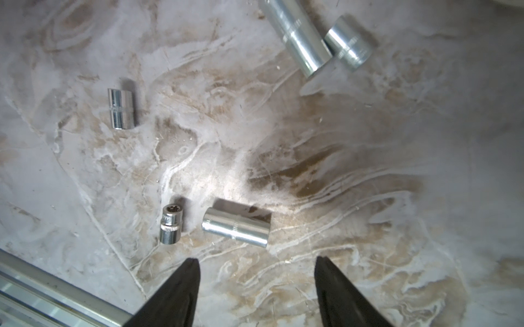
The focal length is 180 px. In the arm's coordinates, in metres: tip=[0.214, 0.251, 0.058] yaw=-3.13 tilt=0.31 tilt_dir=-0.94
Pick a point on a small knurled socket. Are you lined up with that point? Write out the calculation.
Small knurled socket: pixel (169, 228)
Going straight down, the gripper lands at: (268, 230)
Gap right in the image ≈ -0.073 m
Gap up in the image ≈ -0.005 m
Image right, in the arm's axes = (cos(yaw), sin(yaw)) = (cos(-3.13), sin(-3.13)) = (-1.000, -0.012)
Image up, in the arm's axes = (-sin(yaw), cos(yaw)) = (0.012, -1.000)
Move = gap right × image right + gap up × image up = -0.073 × (-1.000, -0.012) + (-0.005) × (0.012, -1.000) = (0.073, 0.006) m
New position = tip + move = (0.214, 0.251) + (0.073, 0.006) = (0.287, 0.257) m
Length of the move = √(0.073² + 0.006²) = 0.073 m
Lined up (within 0.02 m)? 0.073 ≥ 0.02, so no
